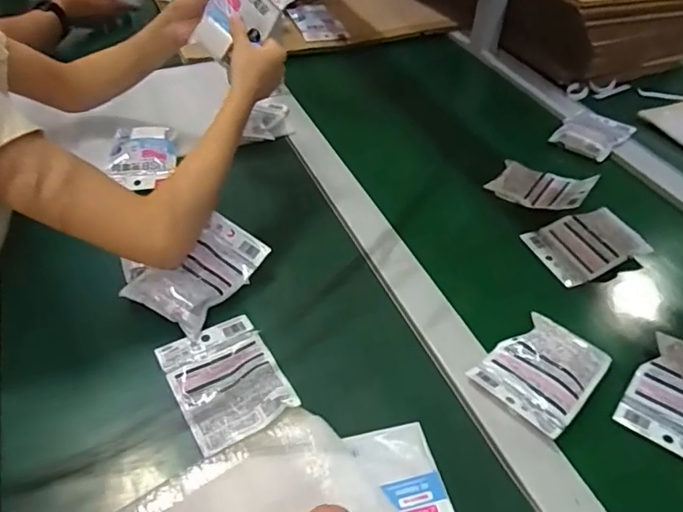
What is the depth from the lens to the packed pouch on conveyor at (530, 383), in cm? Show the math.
Edge pixels: (497, 343), (583, 406)
Physical span parallel to the image plane: about 10.6 cm
Span in the image = sqrt((583 - 497)^2 + (406 - 343)^2) = 107 px
Focal length: about 560 px
Distance from the camera = focal length * physical span / span in the image = 560 * 10.6 / 107 = 55.5 cm
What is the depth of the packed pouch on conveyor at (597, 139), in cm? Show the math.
Edge pixels: (547, 141), (636, 129)
Physical span parallel to the image plane: about 14.2 cm
Span in the image = sqrt((636 - 547)^2 + (141 - 129)^2) = 90 px
Distance from the camera = focal length * physical span / span in the image = 560 * 14.2 / 90 = 88.4 cm
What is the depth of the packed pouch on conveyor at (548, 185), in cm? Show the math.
Edge pixels: (484, 184), (583, 201)
Physical span parallel to the image plane: about 13.9 cm
Span in the image = sqrt((583 - 484)^2 + (201 - 184)^2) = 100 px
Distance from the camera = focal length * physical span / span in the image = 560 * 13.9 / 100 = 77.8 cm
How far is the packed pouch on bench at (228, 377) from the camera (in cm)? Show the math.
Edge pixels: (203, 330), (255, 433)
Physical span parallel to the image plane: about 11.0 cm
Span in the image = sqrt((255 - 203)^2 + (433 - 330)^2) = 115 px
Distance from the camera = focal length * physical span / span in the image = 560 * 11.0 / 115 = 53.6 cm
